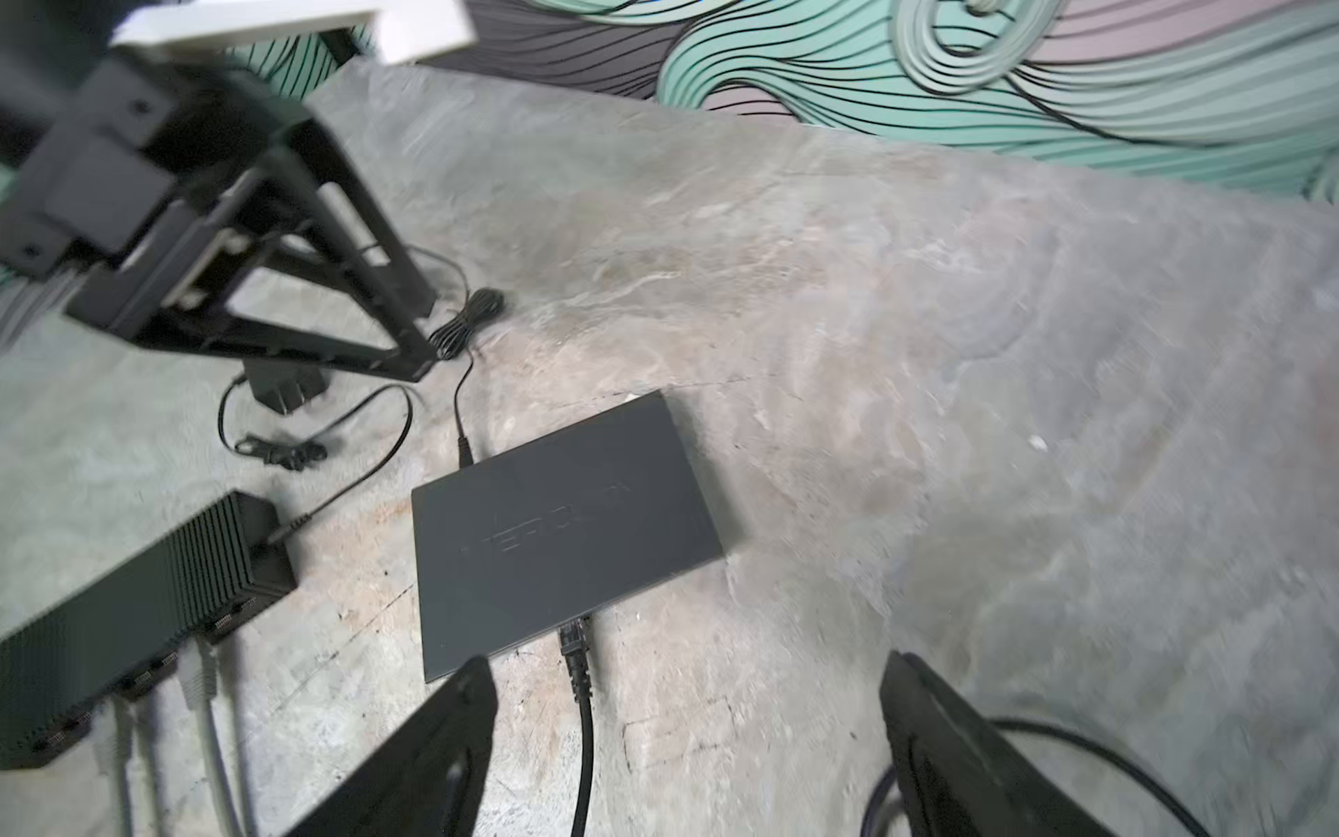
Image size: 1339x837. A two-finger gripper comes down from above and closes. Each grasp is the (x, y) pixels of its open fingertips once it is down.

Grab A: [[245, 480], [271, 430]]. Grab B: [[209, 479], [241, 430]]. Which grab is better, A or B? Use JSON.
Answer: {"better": "A", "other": "misses"}

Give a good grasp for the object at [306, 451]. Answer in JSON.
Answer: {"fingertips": [[273, 485], [300, 433]]}

